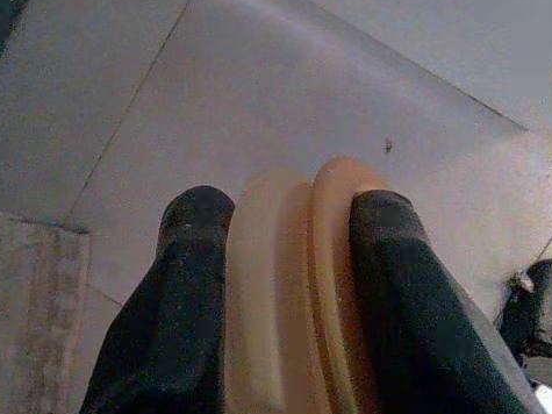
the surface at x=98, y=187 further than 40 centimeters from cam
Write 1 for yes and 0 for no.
1

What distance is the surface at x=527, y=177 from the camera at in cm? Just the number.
62.7

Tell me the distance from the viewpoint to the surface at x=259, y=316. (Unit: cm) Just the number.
7.0

